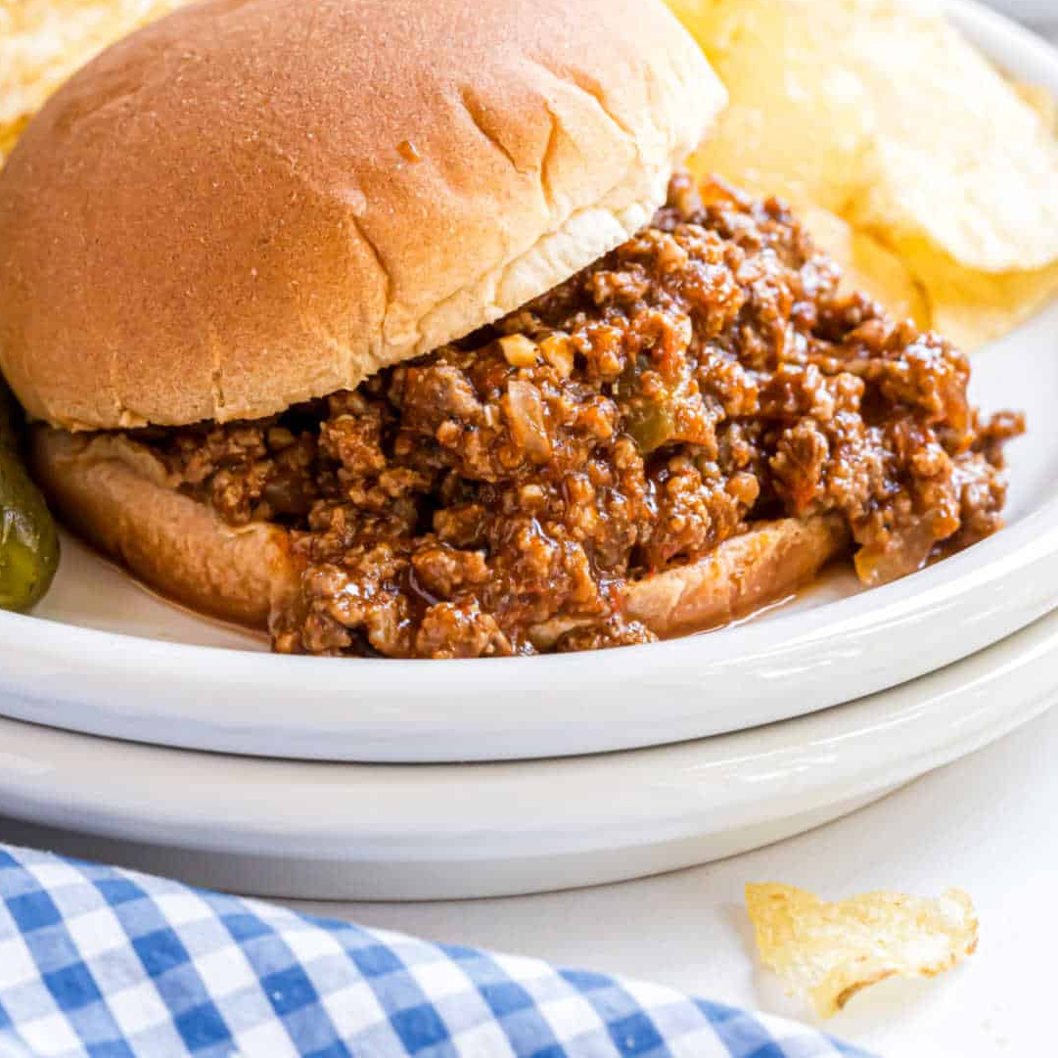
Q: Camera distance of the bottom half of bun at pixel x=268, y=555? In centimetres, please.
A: 40.1 centimetres.
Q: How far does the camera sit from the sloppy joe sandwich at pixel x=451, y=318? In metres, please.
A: 0.397 metres.
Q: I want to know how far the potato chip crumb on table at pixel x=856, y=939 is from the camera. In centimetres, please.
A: 36.9 centimetres.
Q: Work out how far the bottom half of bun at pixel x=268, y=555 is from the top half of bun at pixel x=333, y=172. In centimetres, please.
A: 4.9 centimetres.
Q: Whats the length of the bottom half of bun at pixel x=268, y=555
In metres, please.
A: 0.100 metres.
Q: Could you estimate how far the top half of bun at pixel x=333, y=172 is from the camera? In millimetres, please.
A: 398 millimetres.
